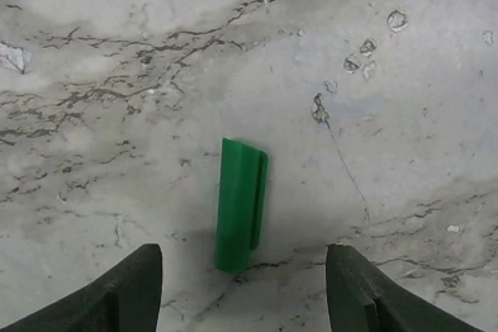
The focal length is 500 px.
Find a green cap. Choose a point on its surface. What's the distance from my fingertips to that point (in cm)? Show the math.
Where the fingertips would meet: pixel (244, 255), depth ≈ 14.9 cm
Green cap: pixel (243, 165), depth ≈ 15.2 cm
Ahead = object depth − fingertip depth = 15.2 − 14.9 = 0.3 cm
Right of the fingertips ≈ 0.0 cm
Down from the fingertips ≈ -2.7 cm
Total distance = √(ahead² + right² + down²) = √(0.3² + 0.0² + (-2.7)²) = 2.7 cm
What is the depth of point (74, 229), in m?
0.167
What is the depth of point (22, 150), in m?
0.163
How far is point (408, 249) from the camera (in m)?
0.164
